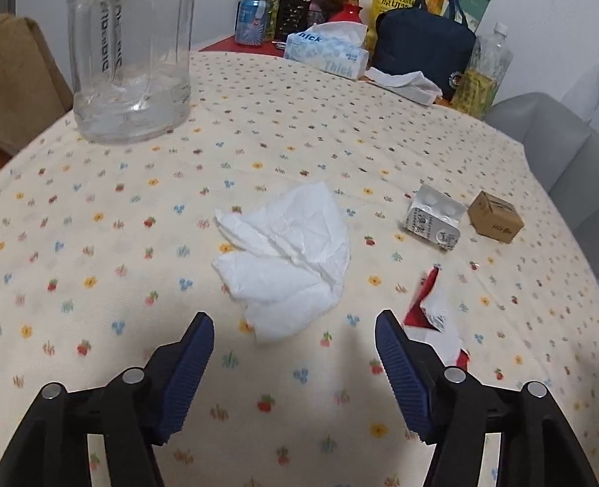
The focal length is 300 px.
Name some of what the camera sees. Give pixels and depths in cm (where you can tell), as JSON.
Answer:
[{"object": "cream flower-printed tablecloth", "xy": [105, 200], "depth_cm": 17.5}, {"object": "crumpled tissue", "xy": [288, 259], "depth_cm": 16.1}, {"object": "clear plastic water jug", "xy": [132, 32]}]

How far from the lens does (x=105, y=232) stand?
158 mm

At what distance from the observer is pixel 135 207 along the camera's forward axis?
17.5 cm

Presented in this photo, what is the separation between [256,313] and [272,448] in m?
0.066

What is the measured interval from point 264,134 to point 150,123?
0.106 meters

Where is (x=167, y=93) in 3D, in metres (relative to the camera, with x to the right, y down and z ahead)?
(-0.116, -0.132, 0.226)

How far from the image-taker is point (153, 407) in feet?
0.209

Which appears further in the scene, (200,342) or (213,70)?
(213,70)

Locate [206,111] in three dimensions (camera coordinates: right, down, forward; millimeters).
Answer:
(-95, -136, 281)

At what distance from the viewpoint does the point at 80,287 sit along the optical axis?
0.424 ft

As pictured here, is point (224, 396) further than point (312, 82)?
No

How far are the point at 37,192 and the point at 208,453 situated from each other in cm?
21.4

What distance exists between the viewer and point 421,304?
6.27 inches

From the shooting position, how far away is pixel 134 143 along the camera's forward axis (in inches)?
8.84

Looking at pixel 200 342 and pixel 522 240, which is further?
pixel 522 240

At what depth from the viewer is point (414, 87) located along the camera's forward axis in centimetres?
54.8

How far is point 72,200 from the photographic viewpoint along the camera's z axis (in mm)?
167

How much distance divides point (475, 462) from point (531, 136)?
2.632ft
